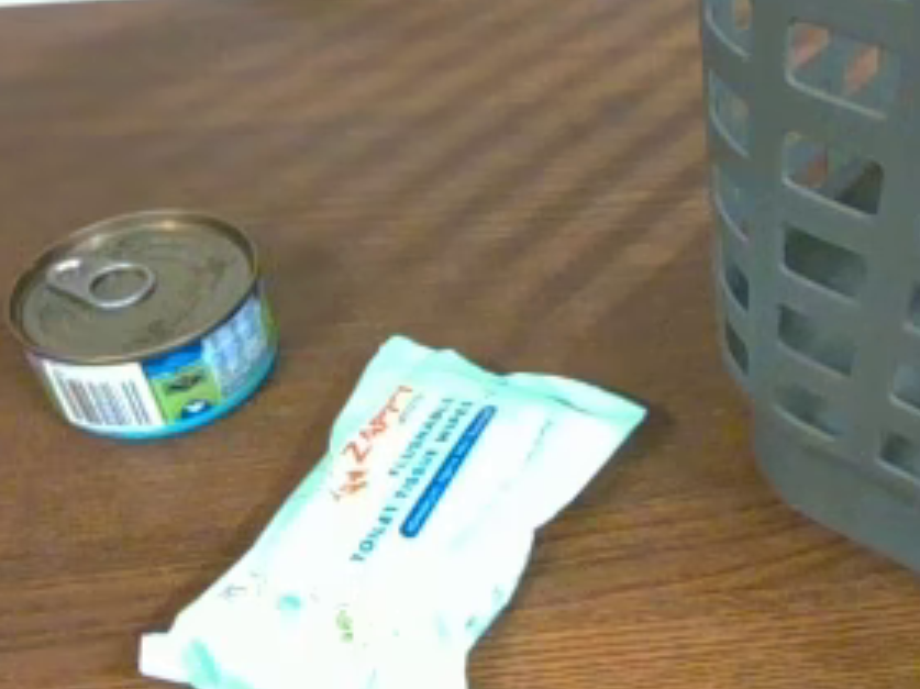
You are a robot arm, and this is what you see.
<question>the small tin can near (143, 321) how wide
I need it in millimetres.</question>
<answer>I'd estimate 69 mm.</answer>
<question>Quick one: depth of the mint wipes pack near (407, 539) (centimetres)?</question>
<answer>About 26.2 cm from the camera.</answer>
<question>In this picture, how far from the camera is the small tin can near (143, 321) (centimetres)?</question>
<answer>About 31.8 cm.</answer>
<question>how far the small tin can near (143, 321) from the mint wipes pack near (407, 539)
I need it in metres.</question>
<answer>Around 0.120 m, point to point.</answer>
